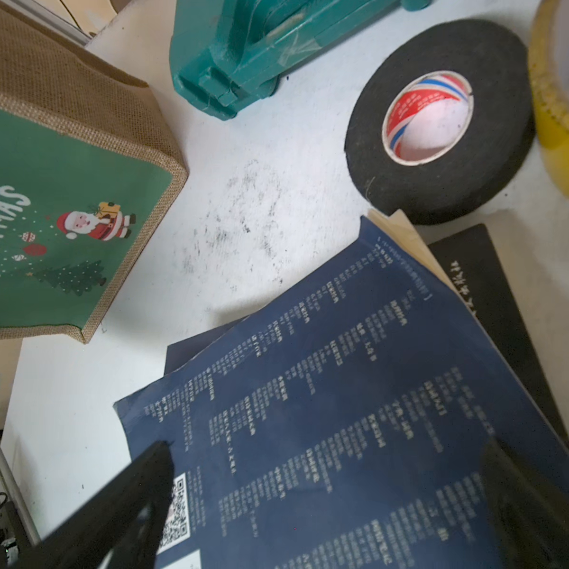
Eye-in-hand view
Operator: How far is the canvas bag at [16, 143] from my fingertips (cm)?
Robot: 29.3 centimetres
Operator: What's the horizontal offset of the black tape roll at [443, 188] from the tool tip in this view (cm)?
Robot: 5.4 centimetres right
Operator: how far in front of the tool tip is the black tape roll at [443, 188], along the approach
I need it in cm.
Robot: 8.3 centimetres
Operator: Estimate the vertical offset, in the tool frame, from the end-effector axis to the black tape roll at [443, 188]. I need it in cm.
Robot: 5.8 centimetres up
